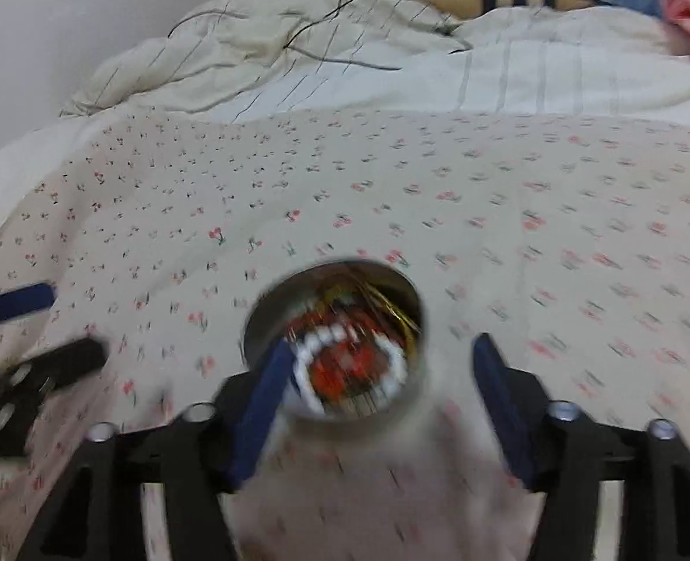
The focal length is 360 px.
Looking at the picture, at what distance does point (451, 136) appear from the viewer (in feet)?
1.119

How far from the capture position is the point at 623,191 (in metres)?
0.233

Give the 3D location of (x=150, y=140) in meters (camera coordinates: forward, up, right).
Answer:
(0.476, 0.211, -0.312)

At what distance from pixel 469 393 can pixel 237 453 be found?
14.0 centimetres

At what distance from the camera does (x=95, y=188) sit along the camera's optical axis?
38.9cm

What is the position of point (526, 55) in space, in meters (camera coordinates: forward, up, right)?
(0.396, 0.325, 0.257)

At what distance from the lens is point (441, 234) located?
26.3cm

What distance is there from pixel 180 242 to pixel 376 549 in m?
0.290

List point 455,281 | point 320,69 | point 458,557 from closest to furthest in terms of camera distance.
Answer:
point 458,557, point 455,281, point 320,69

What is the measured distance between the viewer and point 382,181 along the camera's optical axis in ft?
1.037

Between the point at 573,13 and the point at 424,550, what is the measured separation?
892 millimetres

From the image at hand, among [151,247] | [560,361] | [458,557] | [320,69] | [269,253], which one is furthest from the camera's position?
[320,69]

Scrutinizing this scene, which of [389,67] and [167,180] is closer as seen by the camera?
[167,180]

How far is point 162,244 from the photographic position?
0.313 meters

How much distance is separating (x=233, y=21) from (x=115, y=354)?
2.349ft

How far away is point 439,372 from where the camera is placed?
0.192 metres

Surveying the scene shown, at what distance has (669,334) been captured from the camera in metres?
0.147

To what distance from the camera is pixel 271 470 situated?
173 millimetres

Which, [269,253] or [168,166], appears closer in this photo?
[269,253]

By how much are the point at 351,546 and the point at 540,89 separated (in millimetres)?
525

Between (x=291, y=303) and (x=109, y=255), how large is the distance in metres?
0.248

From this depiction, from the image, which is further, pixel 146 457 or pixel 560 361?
pixel 560 361

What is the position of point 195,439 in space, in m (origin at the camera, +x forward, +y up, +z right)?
(0.072, -0.037, -0.035)
